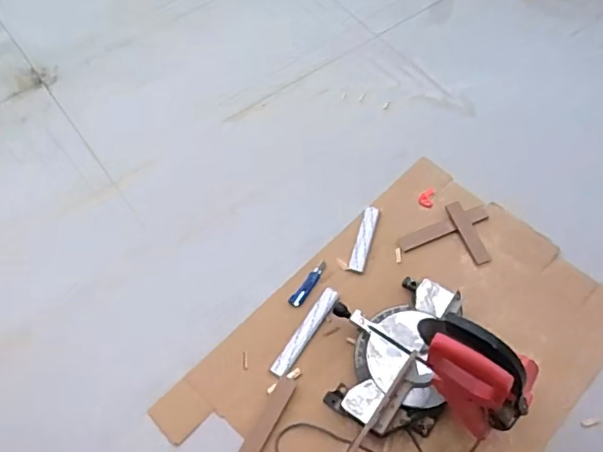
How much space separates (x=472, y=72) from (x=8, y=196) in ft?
5.834

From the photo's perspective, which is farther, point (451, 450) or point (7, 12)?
point (7, 12)

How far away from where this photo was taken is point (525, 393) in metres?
1.202

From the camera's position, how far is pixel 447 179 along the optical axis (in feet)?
5.361

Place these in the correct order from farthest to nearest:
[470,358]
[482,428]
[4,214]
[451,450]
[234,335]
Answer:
[4,214], [234,335], [451,450], [482,428], [470,358]

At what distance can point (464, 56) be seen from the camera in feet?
7.159

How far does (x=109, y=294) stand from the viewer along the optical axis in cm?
158.4

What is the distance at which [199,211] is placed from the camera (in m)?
1.685

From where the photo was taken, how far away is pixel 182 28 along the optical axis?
201.0cm

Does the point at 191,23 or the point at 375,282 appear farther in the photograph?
the point at 191,23

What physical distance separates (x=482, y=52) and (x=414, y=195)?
0.866 meters

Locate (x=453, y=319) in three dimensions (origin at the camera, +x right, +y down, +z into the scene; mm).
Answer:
(321, 199, 1122)

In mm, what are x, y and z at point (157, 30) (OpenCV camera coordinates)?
(-542, -737, 1992)

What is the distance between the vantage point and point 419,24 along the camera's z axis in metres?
2.208

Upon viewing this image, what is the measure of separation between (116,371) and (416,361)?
0.830m

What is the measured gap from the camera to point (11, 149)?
5.596 feet

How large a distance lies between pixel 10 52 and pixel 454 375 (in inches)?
73.52

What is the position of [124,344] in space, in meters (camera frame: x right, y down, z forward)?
(-0.509, 0.341, 1.526)

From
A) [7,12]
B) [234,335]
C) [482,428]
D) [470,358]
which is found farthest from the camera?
[7,12]

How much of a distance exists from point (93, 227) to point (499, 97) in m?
1.605

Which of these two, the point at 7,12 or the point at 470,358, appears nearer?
the point at 470,358

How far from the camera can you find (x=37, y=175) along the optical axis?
5.476 ft

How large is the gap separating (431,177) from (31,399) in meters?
1.324
